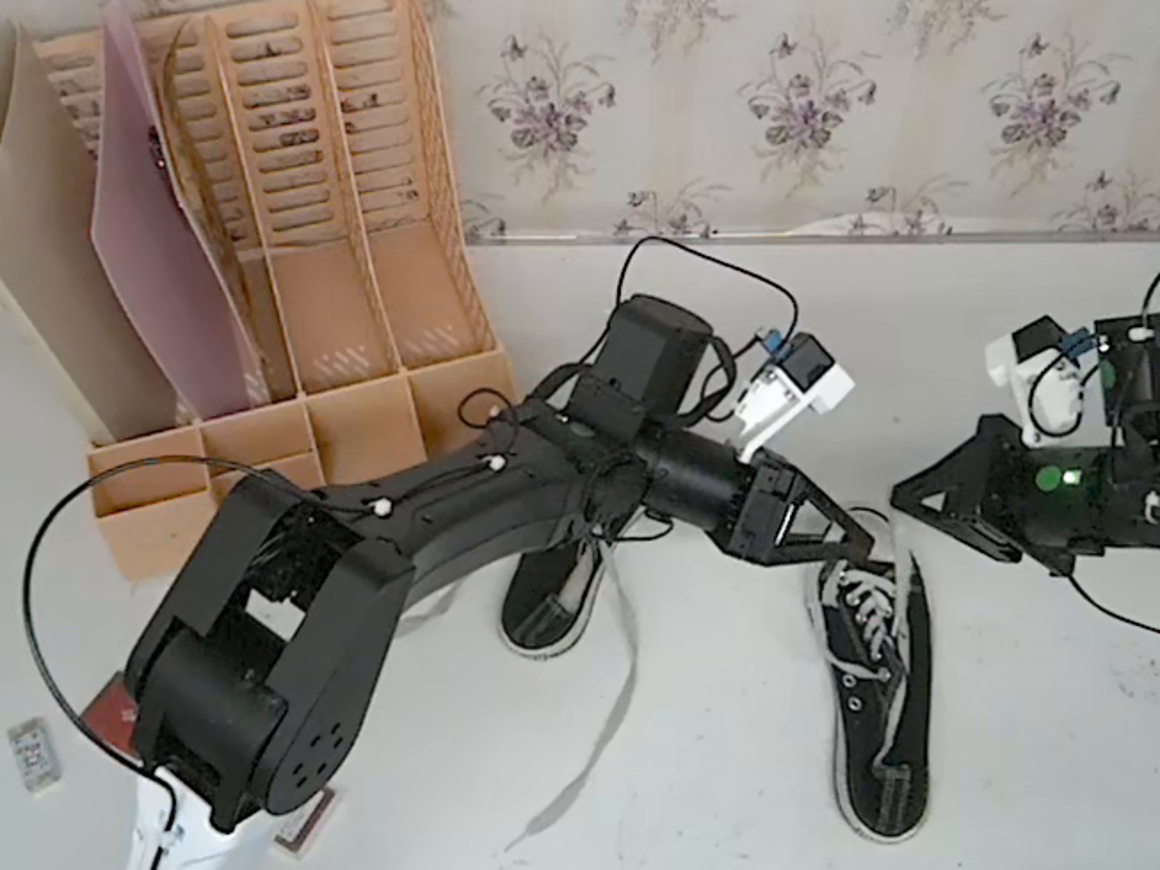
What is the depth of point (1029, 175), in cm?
123.7
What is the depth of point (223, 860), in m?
0.575
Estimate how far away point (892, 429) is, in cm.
110.4
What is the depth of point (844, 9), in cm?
109.6
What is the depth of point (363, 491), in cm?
61.3
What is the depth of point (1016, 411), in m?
0.751
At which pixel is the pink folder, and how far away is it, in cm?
(207, 362), 97.1 cm
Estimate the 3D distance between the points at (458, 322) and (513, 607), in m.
0.308
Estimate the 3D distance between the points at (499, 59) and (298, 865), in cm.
66.5
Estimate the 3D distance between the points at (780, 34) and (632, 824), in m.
0.657
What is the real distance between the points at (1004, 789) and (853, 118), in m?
0.594
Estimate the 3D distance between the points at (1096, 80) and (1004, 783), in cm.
62.1
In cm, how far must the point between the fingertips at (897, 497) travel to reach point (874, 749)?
18.3
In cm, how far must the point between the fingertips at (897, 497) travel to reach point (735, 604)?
19.7
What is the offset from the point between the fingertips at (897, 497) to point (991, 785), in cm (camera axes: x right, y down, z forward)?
8.1, 20.6, 6.4
